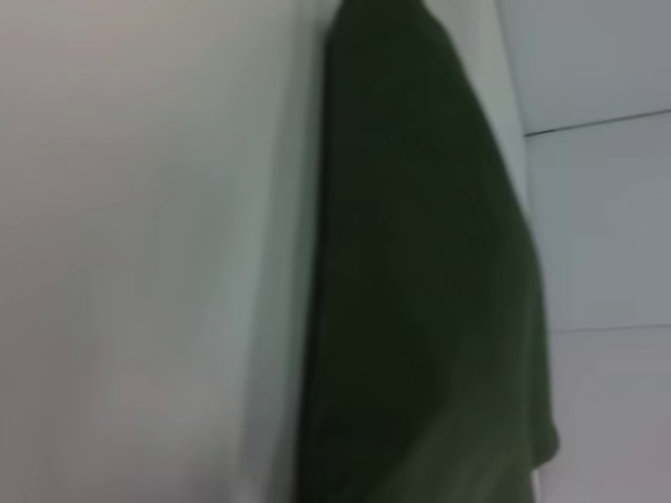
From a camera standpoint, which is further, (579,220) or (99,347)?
(579,220)

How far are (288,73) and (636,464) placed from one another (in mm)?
760

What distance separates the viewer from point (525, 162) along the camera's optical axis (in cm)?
109.6

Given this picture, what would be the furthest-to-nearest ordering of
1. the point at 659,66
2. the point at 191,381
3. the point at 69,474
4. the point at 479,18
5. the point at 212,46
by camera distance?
the point at 659,66, the point at 479,18, the point at 212,46, the point at 191,381, the point at 69,474

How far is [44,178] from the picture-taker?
13.4cm

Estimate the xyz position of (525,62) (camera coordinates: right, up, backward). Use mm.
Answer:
(312, 307, -1019)

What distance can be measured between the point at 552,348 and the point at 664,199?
0.29 metres

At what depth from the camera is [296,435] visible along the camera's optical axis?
22.0 cm

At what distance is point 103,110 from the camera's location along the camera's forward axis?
0.15 meters

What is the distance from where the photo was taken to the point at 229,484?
18.2 cm

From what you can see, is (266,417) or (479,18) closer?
(266,417)

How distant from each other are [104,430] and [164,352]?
0.087ft

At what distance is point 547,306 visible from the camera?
0.97 meters

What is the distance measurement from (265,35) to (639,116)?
0.99 m

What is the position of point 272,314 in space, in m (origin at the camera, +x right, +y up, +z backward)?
(-0.019, -0.020, -0.216)

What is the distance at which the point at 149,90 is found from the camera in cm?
17.0

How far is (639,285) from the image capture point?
3.048 feet

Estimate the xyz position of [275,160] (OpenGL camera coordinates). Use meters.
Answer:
(-0.019, 0.035, -0.233)

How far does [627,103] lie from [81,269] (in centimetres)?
108.7

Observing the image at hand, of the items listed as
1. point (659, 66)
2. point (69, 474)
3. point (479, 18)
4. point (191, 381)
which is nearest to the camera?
point (69, 474)

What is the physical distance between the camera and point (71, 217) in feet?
0.46

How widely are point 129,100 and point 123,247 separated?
38mm

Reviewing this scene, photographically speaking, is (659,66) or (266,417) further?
(659,66)
